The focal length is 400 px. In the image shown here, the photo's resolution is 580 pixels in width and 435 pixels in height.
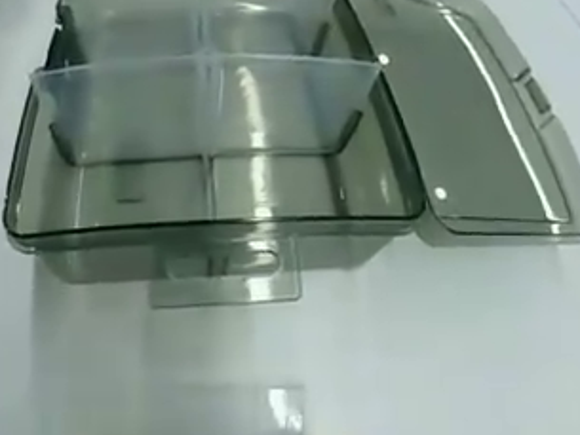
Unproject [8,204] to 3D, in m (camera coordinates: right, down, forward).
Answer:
(-0.071, -0.005, 0.085)

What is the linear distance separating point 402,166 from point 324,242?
0.036m

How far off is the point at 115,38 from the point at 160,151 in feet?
0.264

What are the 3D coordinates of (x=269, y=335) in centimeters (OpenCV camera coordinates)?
(-0.7, 4.0, 13.3)

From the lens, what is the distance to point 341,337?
13.7cm

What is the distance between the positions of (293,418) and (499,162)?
132 mm

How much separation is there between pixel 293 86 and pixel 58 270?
0.099 meters

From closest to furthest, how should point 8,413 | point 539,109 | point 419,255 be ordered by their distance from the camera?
point 8,413
point 419,255
point 539,109

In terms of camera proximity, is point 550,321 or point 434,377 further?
point 550,321

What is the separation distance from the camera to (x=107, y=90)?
115 millimetres

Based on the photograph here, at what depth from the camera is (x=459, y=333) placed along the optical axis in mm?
147

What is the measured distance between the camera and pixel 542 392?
144 mm

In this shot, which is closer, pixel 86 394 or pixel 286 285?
pixel 86 394

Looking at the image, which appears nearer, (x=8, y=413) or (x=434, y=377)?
(x=8, y=413)

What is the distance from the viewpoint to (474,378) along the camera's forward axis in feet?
0.460

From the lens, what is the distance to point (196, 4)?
19.6cm

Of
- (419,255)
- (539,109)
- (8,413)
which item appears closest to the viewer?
(8,413)

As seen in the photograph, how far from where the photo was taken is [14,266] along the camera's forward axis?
12.3cm

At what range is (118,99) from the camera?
12.1 centimetres

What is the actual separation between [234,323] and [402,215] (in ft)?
0.215

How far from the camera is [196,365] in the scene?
0.123 metres

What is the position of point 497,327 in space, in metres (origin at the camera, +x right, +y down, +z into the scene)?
(0.091, 0.043, 0.152)

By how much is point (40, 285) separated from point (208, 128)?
86 mm
